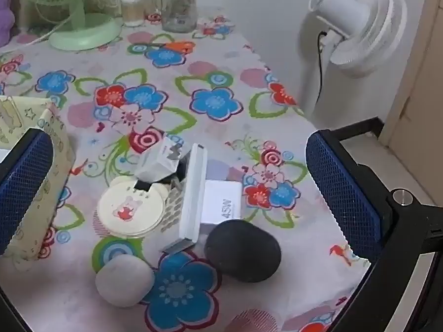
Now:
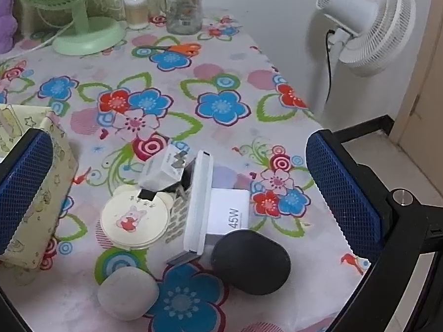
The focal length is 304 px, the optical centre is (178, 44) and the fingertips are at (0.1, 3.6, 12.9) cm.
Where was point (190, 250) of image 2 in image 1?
[185, 237]
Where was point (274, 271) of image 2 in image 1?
[266, 260]
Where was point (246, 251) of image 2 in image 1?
[238, 240]
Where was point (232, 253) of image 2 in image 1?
[225, 242]
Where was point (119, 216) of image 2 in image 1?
[115, 206]
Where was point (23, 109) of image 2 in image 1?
[23, 100]
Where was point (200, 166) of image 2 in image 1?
[195, 158]
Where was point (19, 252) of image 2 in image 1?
[18, 240]
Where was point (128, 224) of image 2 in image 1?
[125, 214]
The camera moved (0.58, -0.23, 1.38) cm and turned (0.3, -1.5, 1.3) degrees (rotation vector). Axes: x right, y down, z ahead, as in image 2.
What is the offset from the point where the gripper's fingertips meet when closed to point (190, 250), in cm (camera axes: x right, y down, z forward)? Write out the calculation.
Match in image 1: (185, 237)
Lens distortion: too large to triangulate
Depth ≈ 21.0 cm
Right of the camera ≈ 1.0 cm
Down from the camera ≈ 17.0 cm
Offset = (right, down, depth) - fingertips = (1.0, 17.0, 21.0) - (0.1, 3.6, 12.9) = (0.9, 13.4, 8.1) cm
Is that point where the fingertips would close? no
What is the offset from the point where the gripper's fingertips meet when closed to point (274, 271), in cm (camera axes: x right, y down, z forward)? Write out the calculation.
Match in image 1: (266, 260)
Lens distortion: too large to triangulate
Depth ≈ 19.8 cm
Right of the camera ≈ 8.2 cm
Down from the camera ≈ 19.5 cm
Offset = (right, down, depth) - fingertips = (8.2, 19.5, 19.8) - (0.1, 3.6, 12.9) = (8.1, 15.9, 6.9) cm
Is that point where the fingertips would close? no
